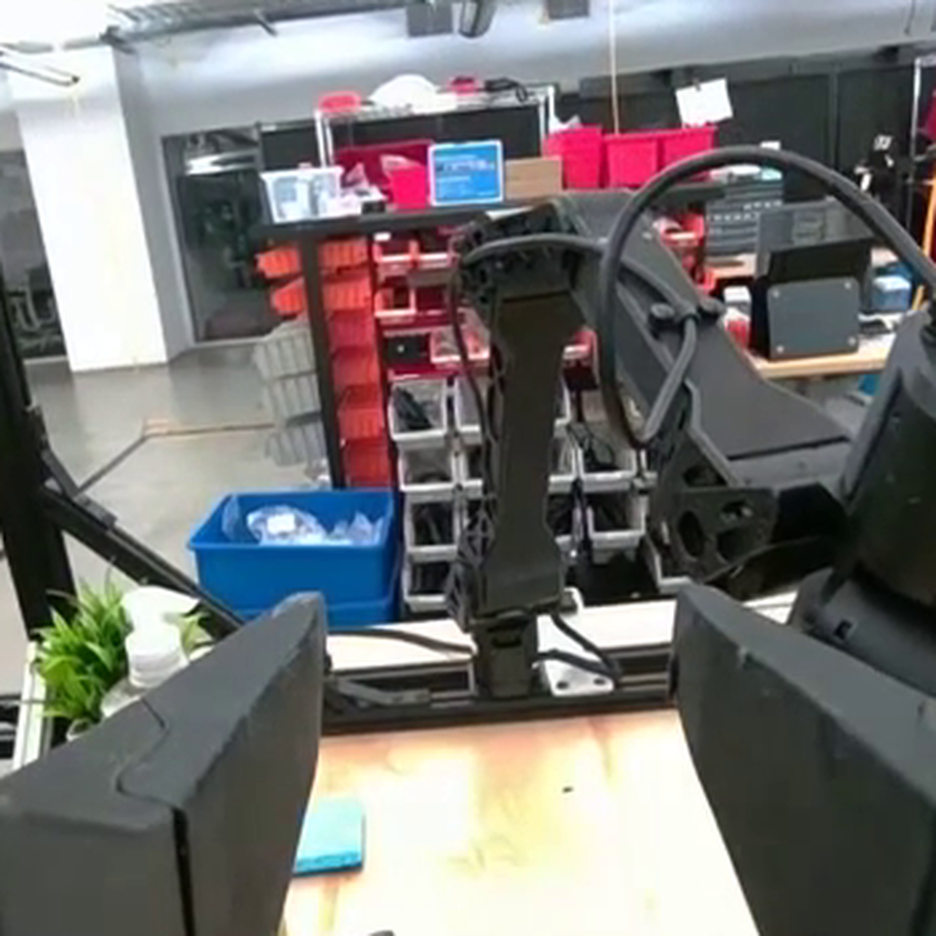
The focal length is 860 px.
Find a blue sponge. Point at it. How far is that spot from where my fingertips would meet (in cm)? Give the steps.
Where the fingertips would meet: pixel (490, 621), depth: about 10.9 cm
Blue sponge: pixel (330, 846), depth: about 57.0 cm
Ahead = object depth - fingertip depth = 57.0 - 10.9 = 46.1 cm
Right of the fingertips: about -6.2 cm
Down from the fingertips: about 22.8 cm
Distance = sqrt(ahead^2 + right^2 + down^2) = sqrt(46.1^2 + (-6.2)^2 + 22.8^2) = 51.8 cm
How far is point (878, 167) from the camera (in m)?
4.37
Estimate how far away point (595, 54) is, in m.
4.93
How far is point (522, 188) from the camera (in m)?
2.17
